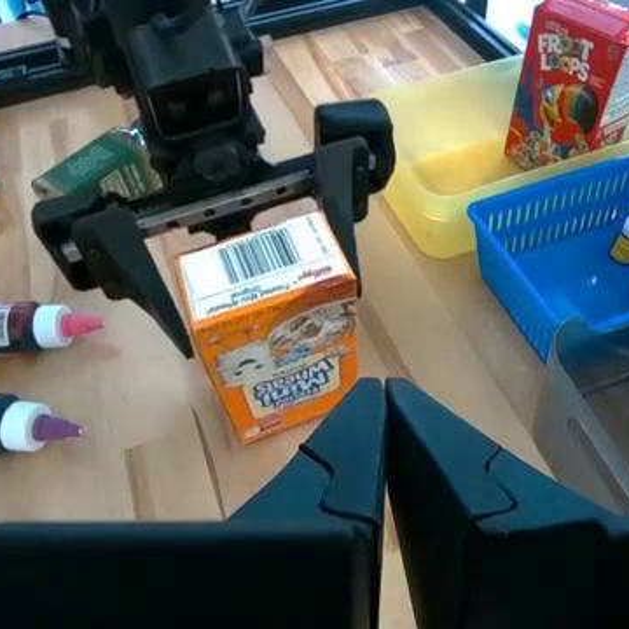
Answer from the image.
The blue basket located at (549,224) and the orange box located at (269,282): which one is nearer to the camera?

The orange box is the nearer one.

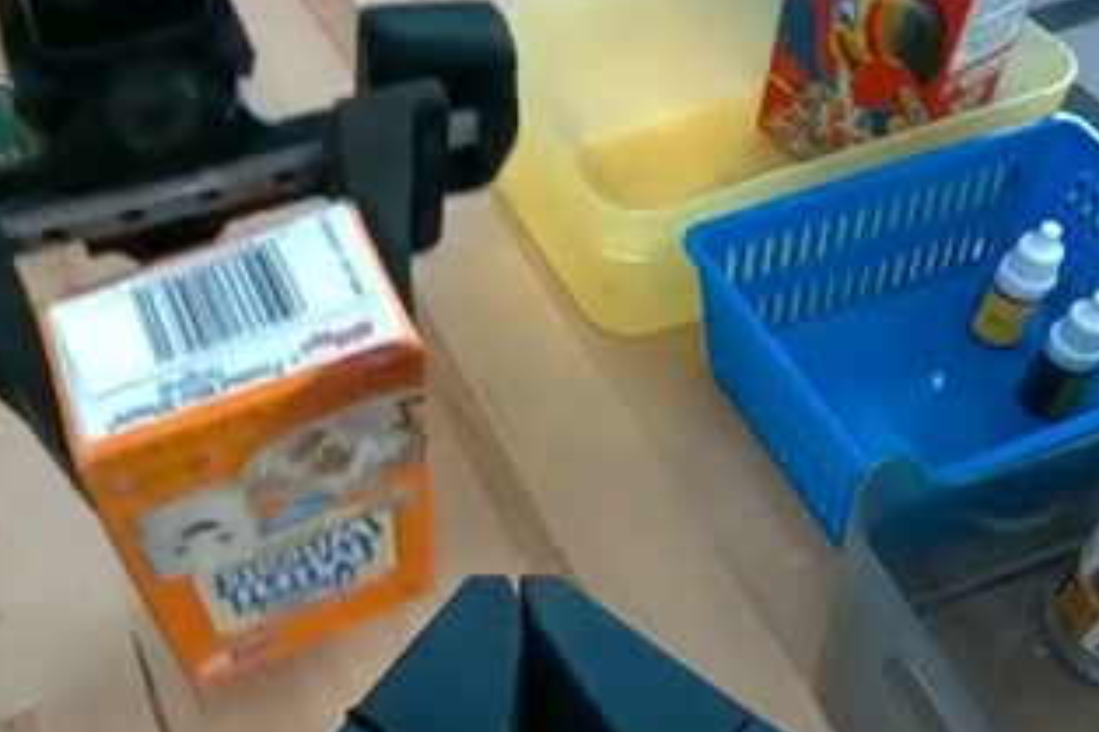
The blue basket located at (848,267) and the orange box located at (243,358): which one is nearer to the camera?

The orange box is the nearer one.

